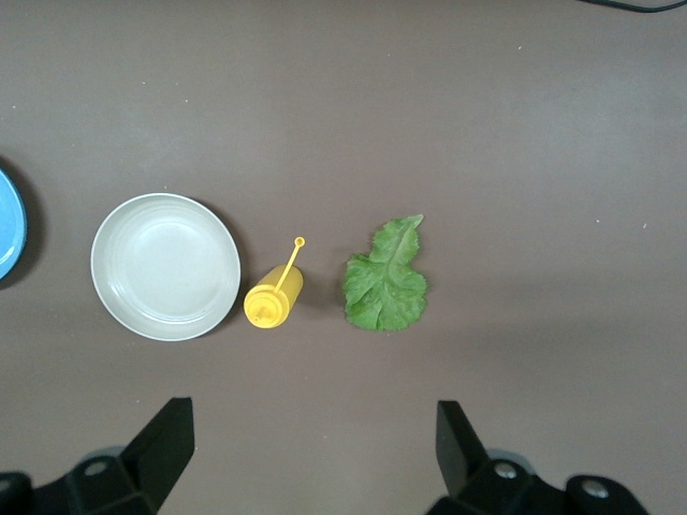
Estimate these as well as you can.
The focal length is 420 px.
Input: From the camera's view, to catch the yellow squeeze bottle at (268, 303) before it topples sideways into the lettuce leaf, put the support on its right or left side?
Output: right
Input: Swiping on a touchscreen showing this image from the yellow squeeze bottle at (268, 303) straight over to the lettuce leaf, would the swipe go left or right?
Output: right
